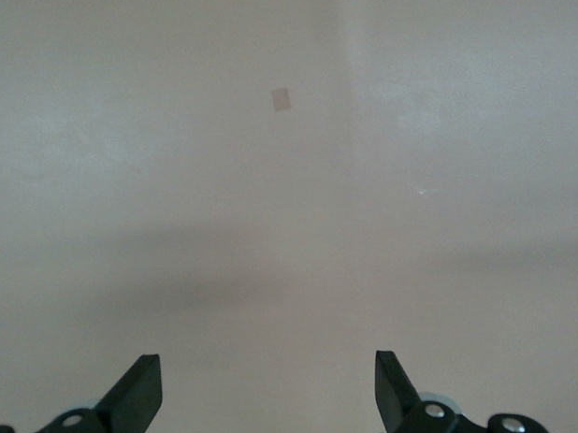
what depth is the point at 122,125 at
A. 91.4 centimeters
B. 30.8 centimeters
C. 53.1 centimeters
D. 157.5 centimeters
C.

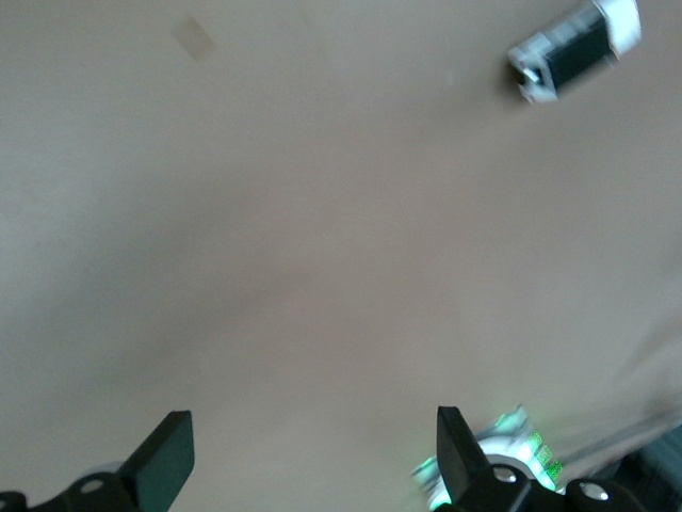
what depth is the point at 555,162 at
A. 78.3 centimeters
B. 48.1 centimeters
B.

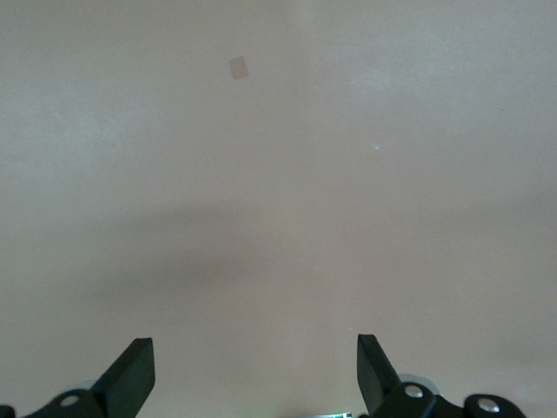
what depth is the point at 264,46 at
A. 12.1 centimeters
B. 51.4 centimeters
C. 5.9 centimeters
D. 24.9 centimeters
B.

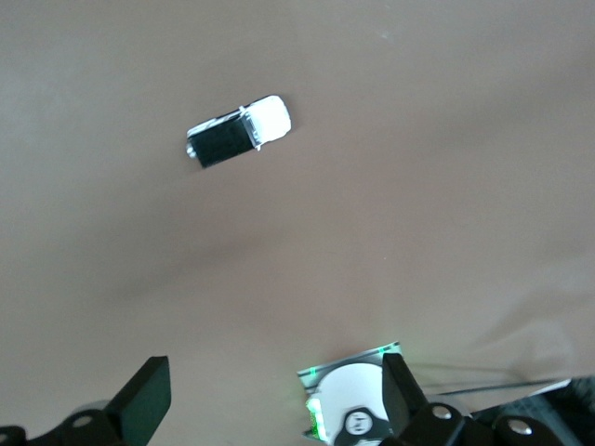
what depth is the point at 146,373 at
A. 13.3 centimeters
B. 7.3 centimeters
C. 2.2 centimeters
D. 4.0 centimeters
A.

